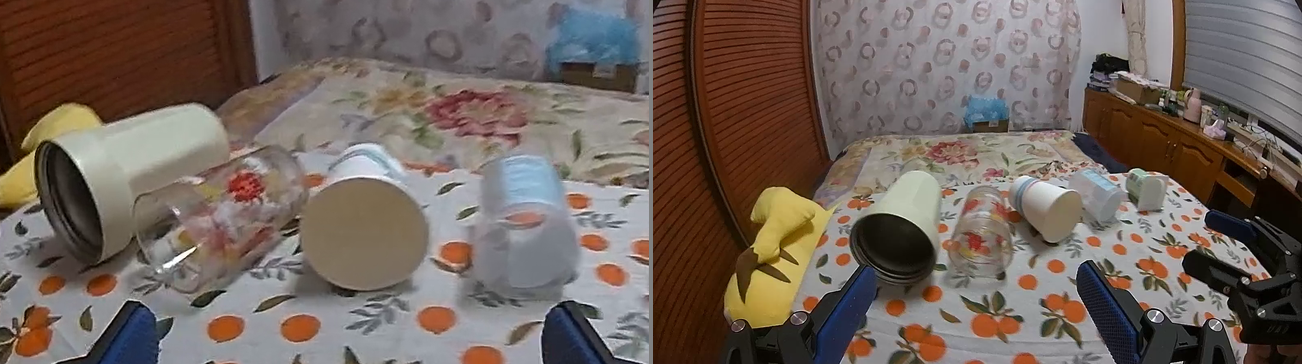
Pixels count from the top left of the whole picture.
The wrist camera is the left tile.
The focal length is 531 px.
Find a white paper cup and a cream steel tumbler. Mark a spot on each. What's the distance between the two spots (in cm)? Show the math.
White paper cup: at (366, 217), depth ≈ 28.0 cm
Cream steel tumbler: at (127, 182), depth ≈ 31.5 cm
Offset across the image ≈ 15.1 cm
Depth offset = 31.5 − 28.0 = 3.5 cm
Straight-line distance = √(offset across the image² + depth offset²) = √(15.1² + 3.5²) = 15.5 cm
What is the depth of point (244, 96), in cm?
129.1
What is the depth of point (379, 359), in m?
0.248
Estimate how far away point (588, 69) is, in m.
1.786
